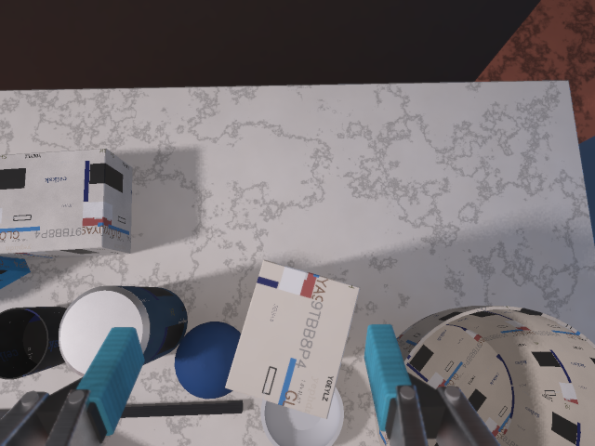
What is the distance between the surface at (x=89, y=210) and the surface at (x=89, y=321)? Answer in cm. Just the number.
12

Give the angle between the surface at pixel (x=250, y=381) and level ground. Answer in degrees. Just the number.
0

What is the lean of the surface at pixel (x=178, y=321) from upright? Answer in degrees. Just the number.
0

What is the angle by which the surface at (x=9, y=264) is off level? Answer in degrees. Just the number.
90

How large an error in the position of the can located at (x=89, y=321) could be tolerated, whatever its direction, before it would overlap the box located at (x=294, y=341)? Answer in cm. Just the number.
8

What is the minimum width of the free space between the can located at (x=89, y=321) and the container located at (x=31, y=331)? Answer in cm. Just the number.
4

